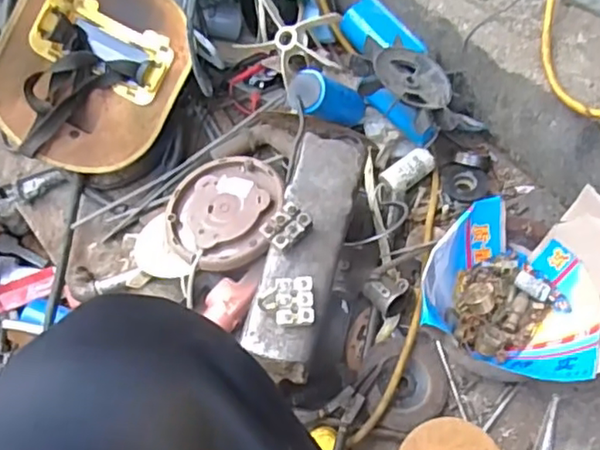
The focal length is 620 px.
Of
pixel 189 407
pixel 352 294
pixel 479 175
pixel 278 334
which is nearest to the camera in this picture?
pixel 189 407

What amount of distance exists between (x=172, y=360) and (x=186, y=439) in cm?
3.1

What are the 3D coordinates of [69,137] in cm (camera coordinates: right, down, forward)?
(-28.3, -10.8, 78.9)

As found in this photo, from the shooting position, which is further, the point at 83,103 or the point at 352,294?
the point at 83,103

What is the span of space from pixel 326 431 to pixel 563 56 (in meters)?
0.479

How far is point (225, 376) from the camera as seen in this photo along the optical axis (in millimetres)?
264

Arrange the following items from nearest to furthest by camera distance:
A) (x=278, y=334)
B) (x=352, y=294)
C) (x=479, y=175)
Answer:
1. (x=278, y=334)
2. (x=352, y=294)
3. (x=479, y=175)

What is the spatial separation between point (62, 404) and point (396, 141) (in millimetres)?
621

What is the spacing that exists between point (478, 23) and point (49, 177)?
0.579m

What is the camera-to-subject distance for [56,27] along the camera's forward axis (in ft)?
2.531

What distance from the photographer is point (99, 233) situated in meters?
0.808

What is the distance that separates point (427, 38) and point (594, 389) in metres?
0.472

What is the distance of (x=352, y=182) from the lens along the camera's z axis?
2.110 ft

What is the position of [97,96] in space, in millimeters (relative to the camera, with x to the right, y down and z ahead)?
(-252, -161, 799)

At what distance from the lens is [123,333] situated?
251mm

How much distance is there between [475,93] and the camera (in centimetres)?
77.4

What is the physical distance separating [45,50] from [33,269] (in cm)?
34.1

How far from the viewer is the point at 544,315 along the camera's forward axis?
0.670 m

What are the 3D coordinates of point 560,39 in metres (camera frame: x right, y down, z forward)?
(0.296, -0.210, 0.682)

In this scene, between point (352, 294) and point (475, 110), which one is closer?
point (352, 294)

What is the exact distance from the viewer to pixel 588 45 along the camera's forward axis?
2.211 ft

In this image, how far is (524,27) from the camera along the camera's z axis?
70.2 cm

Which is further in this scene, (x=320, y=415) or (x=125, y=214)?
(x=125, y=214)
